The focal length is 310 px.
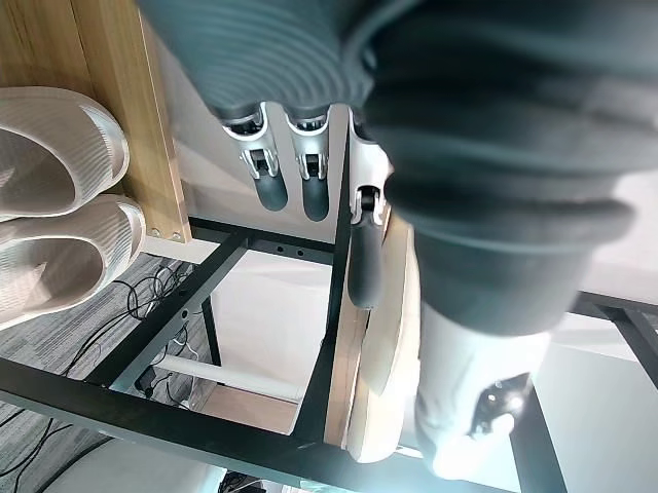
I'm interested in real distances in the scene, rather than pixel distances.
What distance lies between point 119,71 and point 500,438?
42.3 cm

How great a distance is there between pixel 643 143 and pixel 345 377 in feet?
0.574

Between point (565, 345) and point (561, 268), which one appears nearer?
point (561, 268)

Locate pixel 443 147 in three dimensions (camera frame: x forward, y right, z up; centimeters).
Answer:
(4.8, 1.6, 1.6)

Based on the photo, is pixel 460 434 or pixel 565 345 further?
pixel 565 345

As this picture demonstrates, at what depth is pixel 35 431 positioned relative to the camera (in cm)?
80.0

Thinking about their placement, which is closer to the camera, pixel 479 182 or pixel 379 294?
pixel 479 182

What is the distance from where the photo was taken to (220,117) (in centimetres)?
9.6

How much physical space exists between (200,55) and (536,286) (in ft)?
0.266

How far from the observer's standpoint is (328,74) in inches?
2.51

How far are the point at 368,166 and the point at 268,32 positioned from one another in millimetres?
61

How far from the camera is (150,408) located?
0.762ft

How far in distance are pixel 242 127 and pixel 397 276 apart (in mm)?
87

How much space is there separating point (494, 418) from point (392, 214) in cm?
8.9

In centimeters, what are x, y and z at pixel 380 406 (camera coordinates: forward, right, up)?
(17.0, 2.3, -8.3)

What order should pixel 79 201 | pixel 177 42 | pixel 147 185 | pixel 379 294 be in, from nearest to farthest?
pixel 177 42 < pixel 379 294 < pixel 79 201 < pixel 147 185

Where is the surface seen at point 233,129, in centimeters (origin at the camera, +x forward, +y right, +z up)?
(11.0, -3.8, 4.4)

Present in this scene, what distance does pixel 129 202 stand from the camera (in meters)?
0.363

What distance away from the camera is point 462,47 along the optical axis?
4.3 centimetres

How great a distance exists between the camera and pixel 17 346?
2.366 ft

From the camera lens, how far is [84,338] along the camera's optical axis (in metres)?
0.896

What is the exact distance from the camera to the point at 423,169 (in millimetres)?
52

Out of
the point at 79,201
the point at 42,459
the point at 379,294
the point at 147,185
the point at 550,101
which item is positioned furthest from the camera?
the point at 42,459
